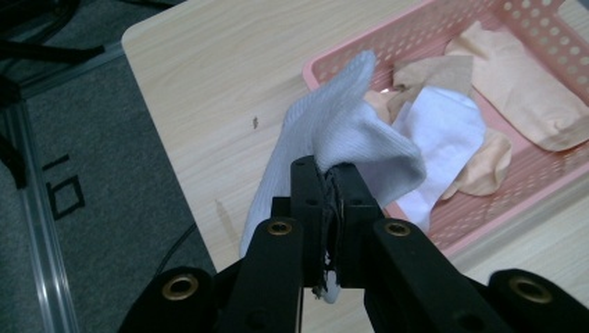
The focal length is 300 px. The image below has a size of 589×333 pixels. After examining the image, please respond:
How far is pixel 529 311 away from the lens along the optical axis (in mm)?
53

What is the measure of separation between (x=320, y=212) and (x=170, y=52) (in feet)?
1.316

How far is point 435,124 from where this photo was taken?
29.1 cm

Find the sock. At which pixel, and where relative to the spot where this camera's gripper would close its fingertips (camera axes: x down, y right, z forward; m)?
[334, 132], offset (-0.021, 0.006, 0.006)

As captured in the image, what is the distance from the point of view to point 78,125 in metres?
1.120

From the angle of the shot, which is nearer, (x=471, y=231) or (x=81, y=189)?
(x=471, y=231)

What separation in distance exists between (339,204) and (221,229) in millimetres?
269

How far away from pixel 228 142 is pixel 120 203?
2.796ft

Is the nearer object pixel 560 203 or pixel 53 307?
pixel 560 203

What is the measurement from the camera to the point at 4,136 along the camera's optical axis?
1.116 m

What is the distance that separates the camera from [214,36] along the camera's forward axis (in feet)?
1.332

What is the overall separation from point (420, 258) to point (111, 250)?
1.139 m

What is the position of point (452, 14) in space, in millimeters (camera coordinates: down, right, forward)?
(-176, 182, 345)

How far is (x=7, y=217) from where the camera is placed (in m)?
1.033

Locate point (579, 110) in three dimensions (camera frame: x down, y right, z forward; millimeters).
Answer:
(-64, 321, 337)

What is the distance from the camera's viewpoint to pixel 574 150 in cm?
31.5

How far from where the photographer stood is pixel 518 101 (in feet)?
1.136

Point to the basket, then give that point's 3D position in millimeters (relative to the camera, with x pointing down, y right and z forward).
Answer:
(334, 63), at (-106, 41, 309)

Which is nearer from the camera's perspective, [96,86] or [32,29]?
[96,86]
